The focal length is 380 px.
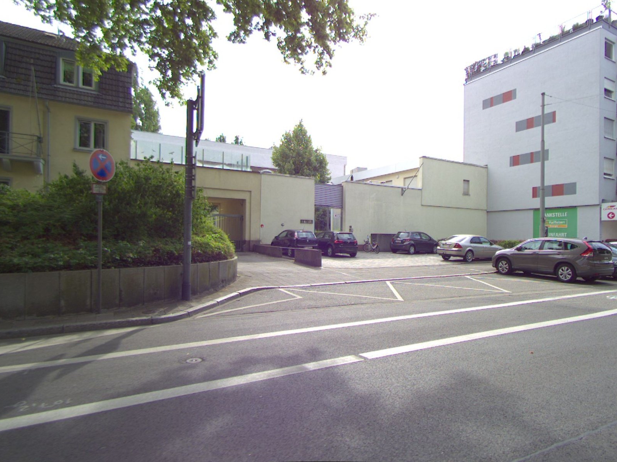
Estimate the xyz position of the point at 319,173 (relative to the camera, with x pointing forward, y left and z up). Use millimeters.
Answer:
(38955, -1138, 5631)

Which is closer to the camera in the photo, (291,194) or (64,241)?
(64,241)

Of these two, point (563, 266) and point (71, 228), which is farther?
point (563, 266)

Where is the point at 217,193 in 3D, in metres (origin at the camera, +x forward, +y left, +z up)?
(23.57, 5.53, 2.23)

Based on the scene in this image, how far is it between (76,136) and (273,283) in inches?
581

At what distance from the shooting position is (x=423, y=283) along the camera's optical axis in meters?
12.1

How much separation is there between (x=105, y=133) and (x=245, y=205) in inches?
330

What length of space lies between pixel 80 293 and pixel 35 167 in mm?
14404

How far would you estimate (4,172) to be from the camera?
1815 cm

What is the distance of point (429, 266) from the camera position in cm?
1660

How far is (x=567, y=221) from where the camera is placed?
28.2 meters

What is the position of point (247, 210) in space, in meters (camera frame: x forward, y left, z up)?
(24.39, 3.84, 1.23)

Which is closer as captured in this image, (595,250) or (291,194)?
(595,250)

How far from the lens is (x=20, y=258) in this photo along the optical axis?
23.1ft

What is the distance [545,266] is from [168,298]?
13595 millimetres

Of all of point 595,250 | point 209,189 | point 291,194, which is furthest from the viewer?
point 291,194

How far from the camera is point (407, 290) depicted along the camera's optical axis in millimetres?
10681

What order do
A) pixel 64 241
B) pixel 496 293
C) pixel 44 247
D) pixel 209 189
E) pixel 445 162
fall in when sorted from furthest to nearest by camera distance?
pixel 445 162 → pixel 209 189 → pixel 496 293 → pixel 64 241 → pixel 44 247

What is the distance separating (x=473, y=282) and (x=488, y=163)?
84.3 ft

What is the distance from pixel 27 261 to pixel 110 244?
1.45m

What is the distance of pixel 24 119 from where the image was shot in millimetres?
18712

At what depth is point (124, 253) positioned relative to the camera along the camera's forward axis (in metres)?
8.22

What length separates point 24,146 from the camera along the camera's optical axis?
1867cm
